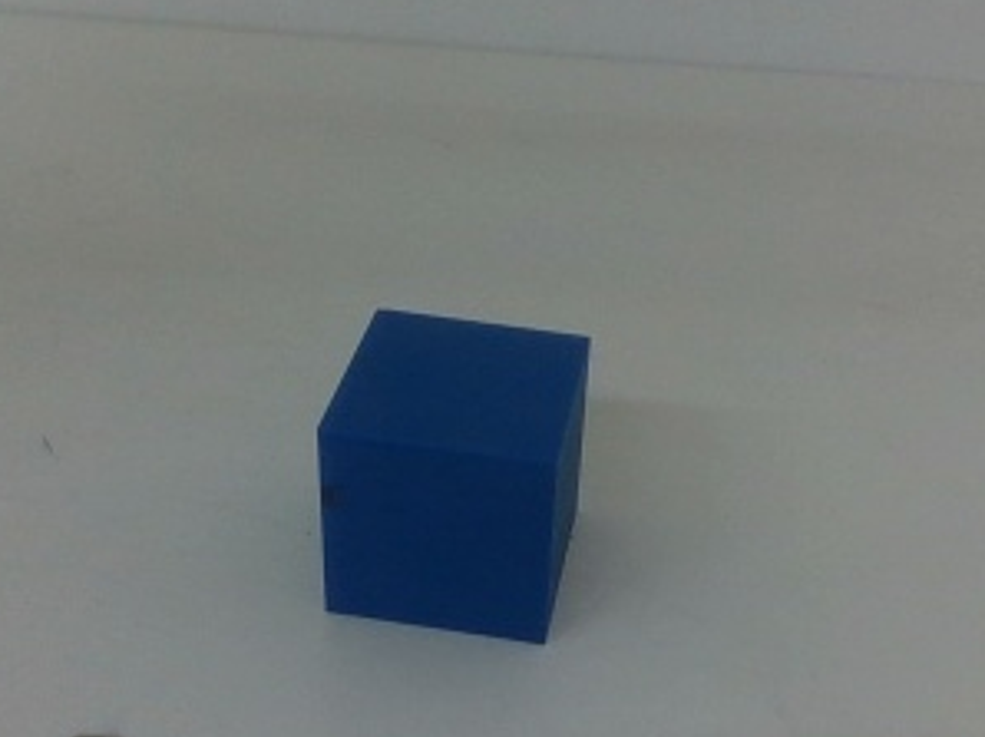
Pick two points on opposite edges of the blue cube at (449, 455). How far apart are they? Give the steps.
True span: about 6.8 cm
Endpoints: (427, 625), (467, 321)
Span in the image = sqrt((467 - 427)^2 + (625 - 321)^2) = 307 px
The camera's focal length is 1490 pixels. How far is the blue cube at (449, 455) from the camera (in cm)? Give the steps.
Depth = focal length * true span / span in the image = 1490 * 6.8 / 307 = 33.0 cm
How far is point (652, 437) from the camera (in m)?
0.393
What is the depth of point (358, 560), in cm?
31.9
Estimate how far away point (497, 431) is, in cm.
30.3
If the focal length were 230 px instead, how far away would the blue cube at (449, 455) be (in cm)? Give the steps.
Depth = focal length * true span / span in the image = 230 * 6.8 / 307 = 5.1 cm
